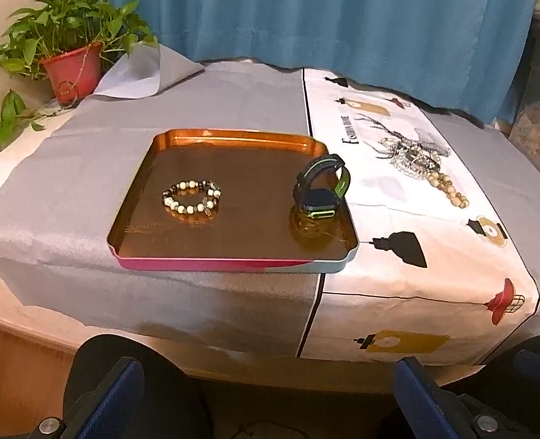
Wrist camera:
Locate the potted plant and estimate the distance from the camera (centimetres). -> (70, 57), 50.2 cm
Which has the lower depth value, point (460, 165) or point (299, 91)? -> Point (460, 165).
